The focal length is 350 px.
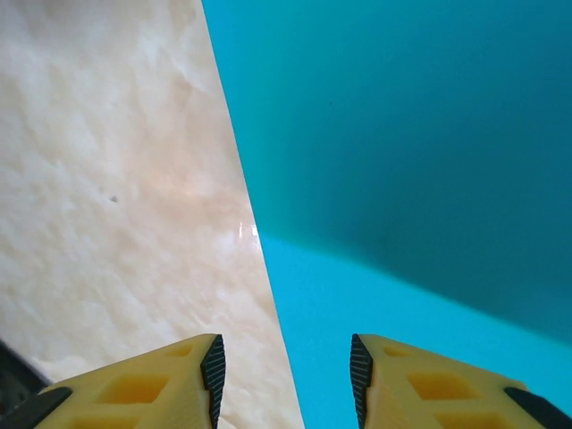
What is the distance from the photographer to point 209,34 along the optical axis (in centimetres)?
12.7

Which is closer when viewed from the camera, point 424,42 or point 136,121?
point 424,42

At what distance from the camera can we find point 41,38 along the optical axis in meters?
0.173

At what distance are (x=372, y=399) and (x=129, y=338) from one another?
0.566 ft

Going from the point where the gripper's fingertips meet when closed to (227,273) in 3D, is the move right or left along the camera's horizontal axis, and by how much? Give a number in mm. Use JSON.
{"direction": "left", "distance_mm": 27}

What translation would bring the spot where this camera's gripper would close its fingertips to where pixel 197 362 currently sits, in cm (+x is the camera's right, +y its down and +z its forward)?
(-1.9, -0.5, -1.9)

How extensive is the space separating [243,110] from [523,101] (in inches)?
3.40

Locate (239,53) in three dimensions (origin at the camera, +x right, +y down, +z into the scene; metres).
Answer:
(-0.017, -0.058, 0.123)

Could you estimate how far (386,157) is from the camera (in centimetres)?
10.9

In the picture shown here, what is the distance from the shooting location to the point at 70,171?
0.190 m

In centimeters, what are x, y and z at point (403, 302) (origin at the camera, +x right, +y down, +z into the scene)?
(4.0, 2.8, 11.9)

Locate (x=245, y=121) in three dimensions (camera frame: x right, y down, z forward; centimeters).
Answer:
(-1.5, -3.6, 12.9)

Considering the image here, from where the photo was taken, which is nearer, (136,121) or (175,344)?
(175,344)

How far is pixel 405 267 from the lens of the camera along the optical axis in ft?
0.379

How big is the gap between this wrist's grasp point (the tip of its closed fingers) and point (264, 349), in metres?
0.070

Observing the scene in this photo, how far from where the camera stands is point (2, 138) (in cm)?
21.3

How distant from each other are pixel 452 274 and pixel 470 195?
0.026 metres

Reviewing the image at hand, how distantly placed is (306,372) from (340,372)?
0.053 feet

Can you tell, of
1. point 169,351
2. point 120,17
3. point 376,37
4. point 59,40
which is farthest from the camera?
point 59,40

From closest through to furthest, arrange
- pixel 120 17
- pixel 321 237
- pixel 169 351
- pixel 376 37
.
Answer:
1. pixel 169 351
2. pixel 376 37
3. pixel 321 237
4. pixel 120 17

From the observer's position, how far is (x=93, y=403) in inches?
2.37

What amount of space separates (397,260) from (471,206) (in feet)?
0.092

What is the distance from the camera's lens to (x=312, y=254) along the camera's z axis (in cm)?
13.0

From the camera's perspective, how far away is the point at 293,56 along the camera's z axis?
4.50 inches

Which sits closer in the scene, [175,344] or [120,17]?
[175,344]

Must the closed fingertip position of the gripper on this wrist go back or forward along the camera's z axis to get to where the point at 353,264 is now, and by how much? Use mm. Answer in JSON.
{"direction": "forward", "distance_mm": 30}
